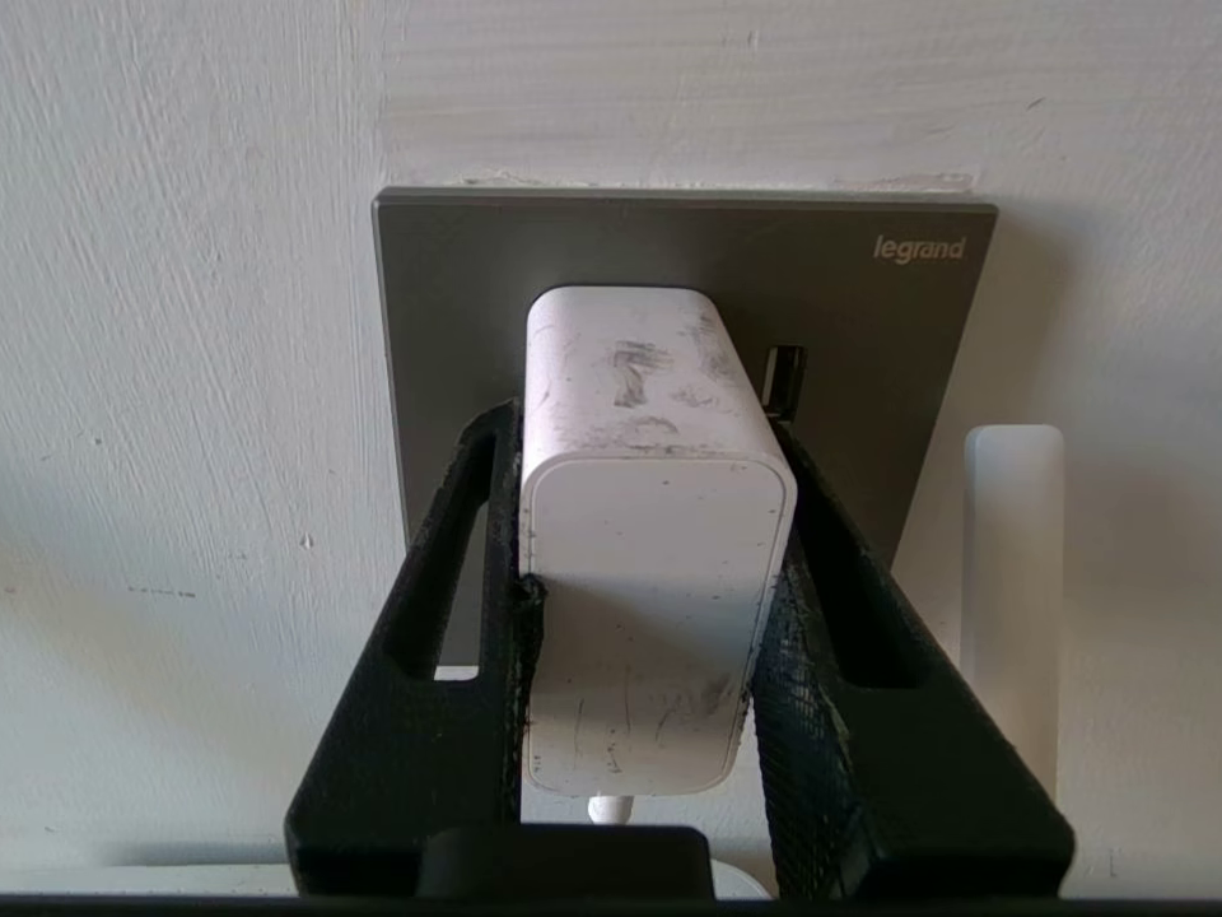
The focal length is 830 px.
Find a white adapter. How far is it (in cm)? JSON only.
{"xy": [658, 485], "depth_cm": 9.2}
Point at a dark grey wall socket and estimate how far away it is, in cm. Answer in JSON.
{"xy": [839, 275], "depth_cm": 12.3}
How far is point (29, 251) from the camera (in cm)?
13.0
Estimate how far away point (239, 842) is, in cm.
20.7
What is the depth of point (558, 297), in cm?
12.2
